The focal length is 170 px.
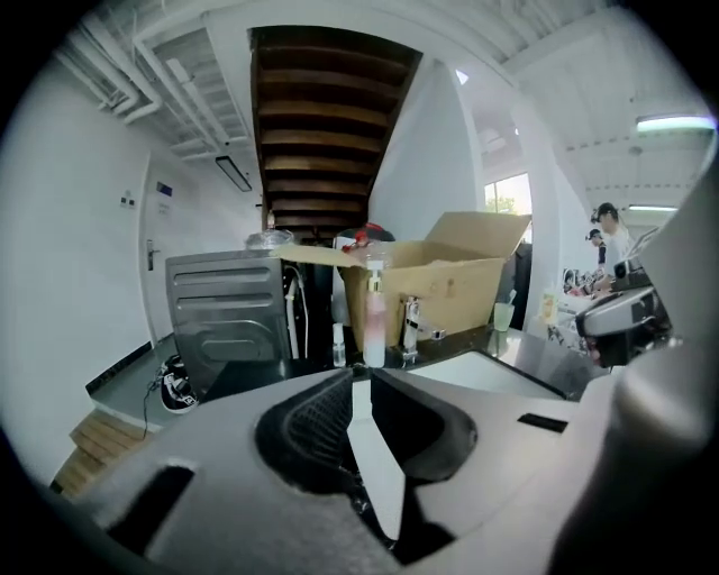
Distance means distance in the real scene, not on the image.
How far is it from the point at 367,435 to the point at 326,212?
8.052 ft

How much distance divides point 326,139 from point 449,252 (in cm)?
152.4

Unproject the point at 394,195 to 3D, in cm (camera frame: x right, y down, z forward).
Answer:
(36.7, -96.0, 165.1)

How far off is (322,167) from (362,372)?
1.904m

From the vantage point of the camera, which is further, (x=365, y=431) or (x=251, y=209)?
(x=251, y=209)

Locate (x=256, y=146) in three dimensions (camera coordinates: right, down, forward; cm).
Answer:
(-94.4, -128.0, 113.7)

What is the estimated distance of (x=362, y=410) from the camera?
0.275 m

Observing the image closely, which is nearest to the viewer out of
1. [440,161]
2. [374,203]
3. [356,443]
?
[356,443]

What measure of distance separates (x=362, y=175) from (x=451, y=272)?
1.800 metres

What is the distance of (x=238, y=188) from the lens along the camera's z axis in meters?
2.797

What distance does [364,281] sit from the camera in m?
0.491

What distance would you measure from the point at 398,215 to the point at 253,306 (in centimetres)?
155.0

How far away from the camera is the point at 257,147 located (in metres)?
1.150

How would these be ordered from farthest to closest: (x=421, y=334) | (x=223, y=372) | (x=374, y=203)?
(x=374, y=203) > (x=421, y=334) > (x=223, y=372)

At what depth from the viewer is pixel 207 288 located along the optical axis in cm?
50.1

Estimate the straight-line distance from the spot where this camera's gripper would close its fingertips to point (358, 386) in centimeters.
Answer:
28.6

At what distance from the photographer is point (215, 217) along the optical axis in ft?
7.699

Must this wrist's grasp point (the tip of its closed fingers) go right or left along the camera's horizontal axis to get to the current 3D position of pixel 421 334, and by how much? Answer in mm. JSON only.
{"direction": "right", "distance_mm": 194}

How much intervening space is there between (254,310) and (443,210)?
123.5 cm

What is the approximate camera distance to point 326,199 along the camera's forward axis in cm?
204.5

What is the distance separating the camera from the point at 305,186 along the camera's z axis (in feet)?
5.695

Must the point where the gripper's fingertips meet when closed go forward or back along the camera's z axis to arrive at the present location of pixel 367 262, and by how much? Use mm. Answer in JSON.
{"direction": "forward", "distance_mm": 274}

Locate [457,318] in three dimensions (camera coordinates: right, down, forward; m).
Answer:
(0.344, 0.113, 0.545)

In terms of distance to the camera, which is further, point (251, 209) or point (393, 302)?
point (251, 209)

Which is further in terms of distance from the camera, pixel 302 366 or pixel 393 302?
pixel 393 302

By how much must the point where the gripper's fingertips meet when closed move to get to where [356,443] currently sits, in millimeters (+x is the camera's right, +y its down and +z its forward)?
(-13, 189, 96)

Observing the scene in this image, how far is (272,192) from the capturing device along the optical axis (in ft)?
5.604
